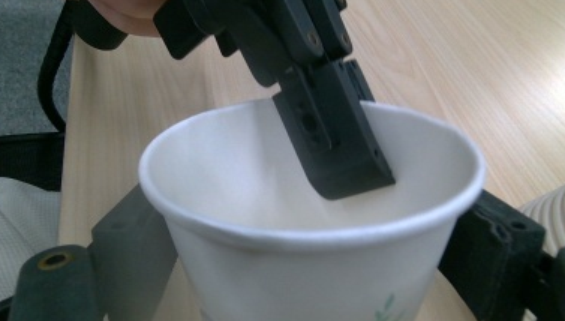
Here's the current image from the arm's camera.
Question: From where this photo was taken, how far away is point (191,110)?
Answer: 21.0 centimetres.

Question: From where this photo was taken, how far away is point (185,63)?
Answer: 23.3 centimetres.

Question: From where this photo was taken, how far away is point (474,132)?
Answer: 25.0 centimetres.

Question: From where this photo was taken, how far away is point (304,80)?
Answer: 9.7 centimetres.

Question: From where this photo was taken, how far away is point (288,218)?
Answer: 9.7 centimetres.

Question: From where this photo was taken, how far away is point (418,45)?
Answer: 30.2 centimetres.

